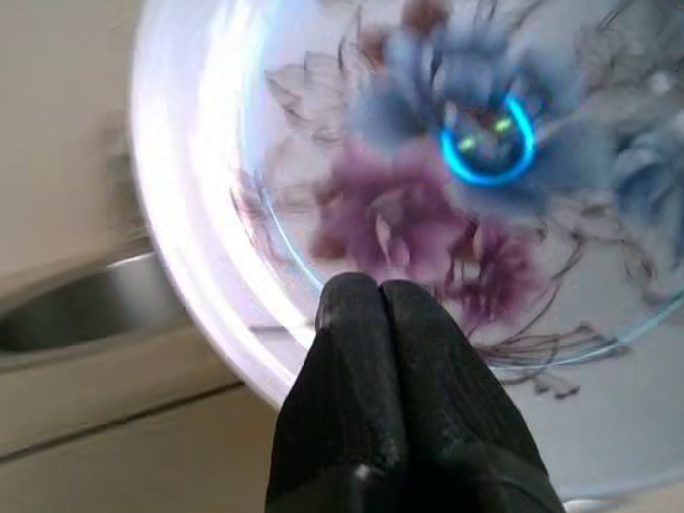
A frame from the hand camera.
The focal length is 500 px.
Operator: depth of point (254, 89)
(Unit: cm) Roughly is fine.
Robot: 15
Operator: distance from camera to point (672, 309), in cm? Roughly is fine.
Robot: 14
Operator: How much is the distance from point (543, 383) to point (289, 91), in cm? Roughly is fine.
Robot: 11
